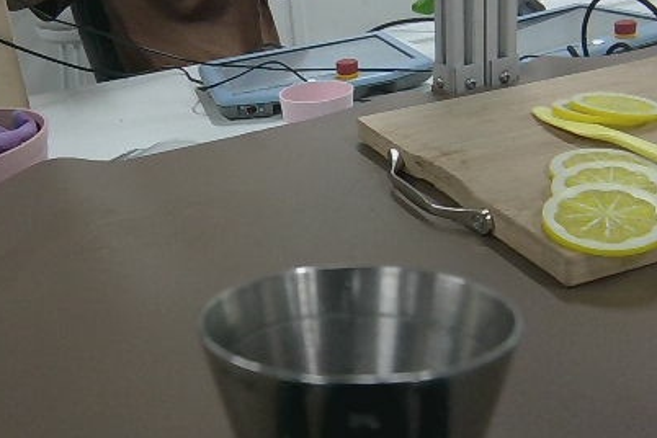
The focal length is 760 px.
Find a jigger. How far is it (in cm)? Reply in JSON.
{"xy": [352, 391], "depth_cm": 13.7}
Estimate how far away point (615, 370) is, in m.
0.294
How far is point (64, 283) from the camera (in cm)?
40.1
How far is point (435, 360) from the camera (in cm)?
18.3
